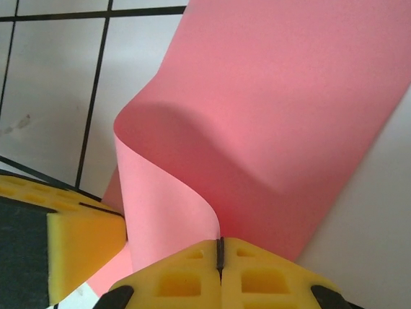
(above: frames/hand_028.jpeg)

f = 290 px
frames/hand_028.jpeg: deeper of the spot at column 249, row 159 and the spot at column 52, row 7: spot at column 52, row 7
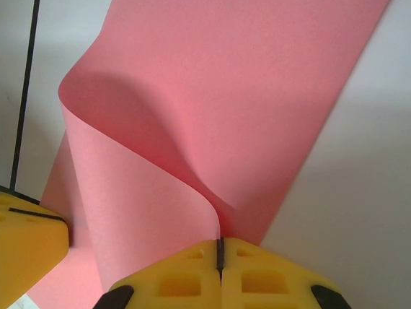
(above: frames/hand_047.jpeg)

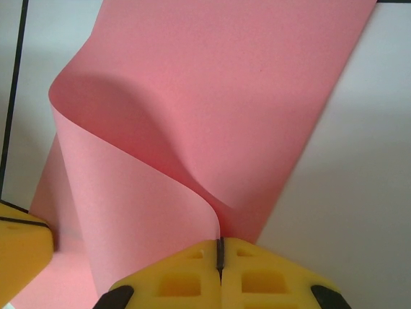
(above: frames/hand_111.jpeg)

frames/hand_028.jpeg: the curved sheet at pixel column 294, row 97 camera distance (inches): 4
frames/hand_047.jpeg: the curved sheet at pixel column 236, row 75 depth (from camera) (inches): 4
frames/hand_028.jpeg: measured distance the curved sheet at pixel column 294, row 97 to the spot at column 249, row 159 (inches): 1
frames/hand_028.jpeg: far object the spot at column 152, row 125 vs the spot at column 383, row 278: spot at column 152, row 125
